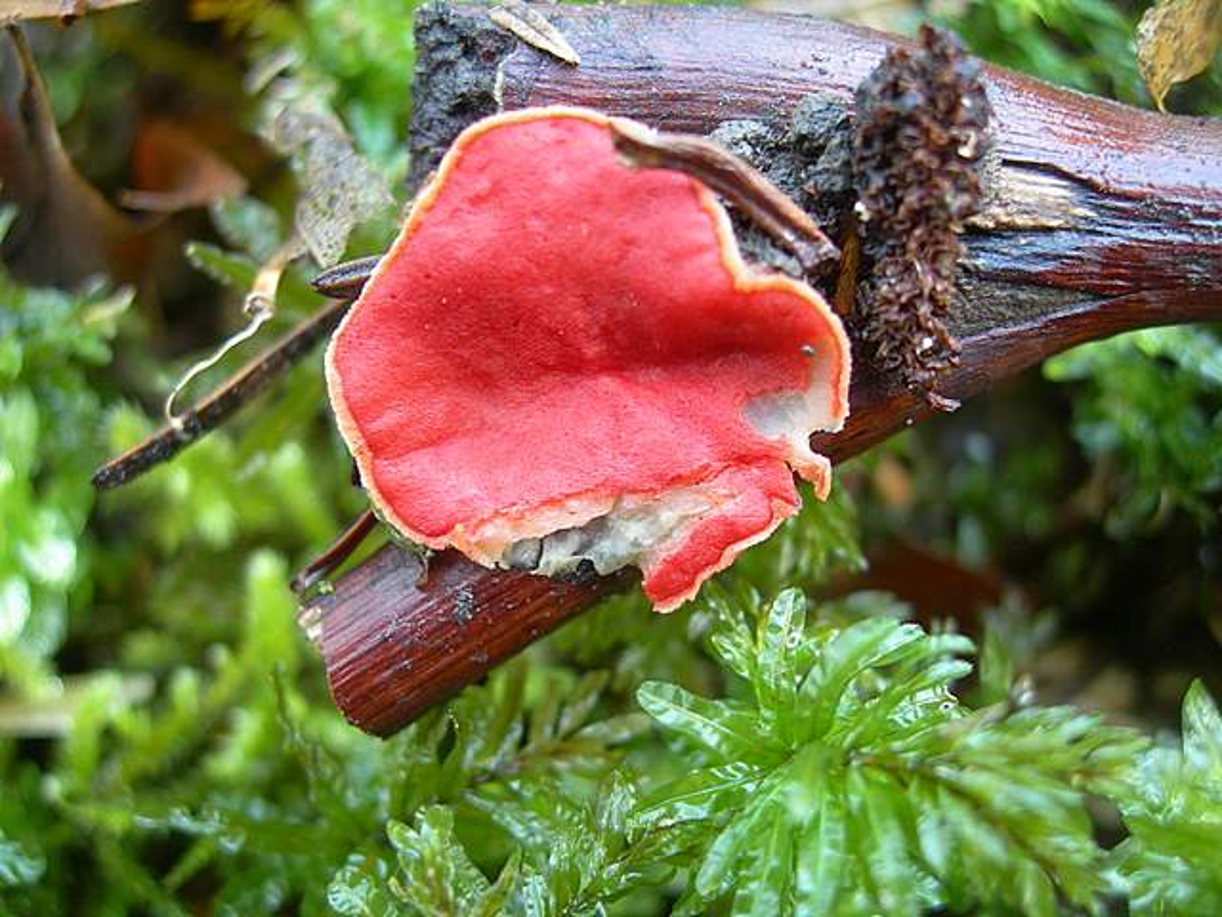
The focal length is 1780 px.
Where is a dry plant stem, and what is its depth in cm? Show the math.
Pixel: (220, 400)
Endpoints: (98, 488), (348, 304)
Apparent size = √((348 - 98)² + (488 - 304)²) = 310 px
Physical size ≈ 2.7 cm
Distance = focal length · physical size / apparent size = 1780 · 2.7 / 310 = 15.5 cm
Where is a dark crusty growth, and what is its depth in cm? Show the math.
Pixel: (915, 201)
Endpoints: (907, 384), (927, 25)
Apparent size = √((927 - 907)² + (384 - 25)²) = 360 px
Physical size ≈ 2.5 cm
Distance = focal length · physical size / apparent size = 1780 · 2.5 / 360 = 12.4 cm
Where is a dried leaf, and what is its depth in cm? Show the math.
Pixel: (327, 180)
Endpoints: (302, 107), (342, 253)
Apparent size = √((342 - 302)² + (253 - 107)²) = 151 px
Physical size ≈ 1.3 cm
Distance = focal length · physical size / apparent size = 1780 · 1.3 / 151 = 15.3 cm
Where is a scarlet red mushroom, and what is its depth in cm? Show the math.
Pixel: (583, 365)
Endpoints: (377, 270), (827, 476)
Apparent size = √((827 - 377)² + (476 - 270)²) = 495 px
Physical size ≈ 3.5 cm
Distance = focal length · physical size / apparent size = 1780 · 3.5 / 495 = 12.6 cm
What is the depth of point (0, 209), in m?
0.18
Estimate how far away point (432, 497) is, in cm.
12.7
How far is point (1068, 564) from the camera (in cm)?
18.4
